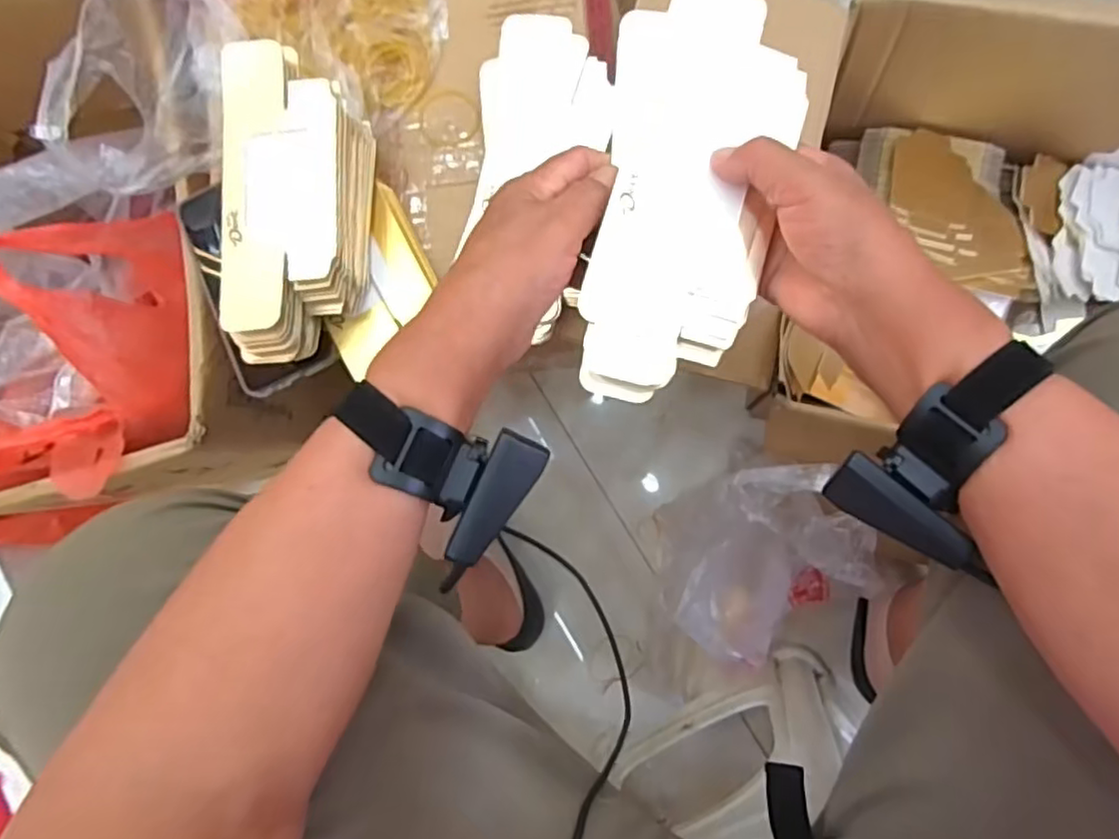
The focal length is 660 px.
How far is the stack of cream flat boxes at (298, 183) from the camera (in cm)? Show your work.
Edge pixels: (277, 42), (275, 364)
Physical size ≈ 22.1 cm
Size in the image = √((277 - 275)² + (364 - 42)²) = 322 px
Distance = focal length × physical size / size in the image = 660 × 22.1 / 322 = 45.3 cm
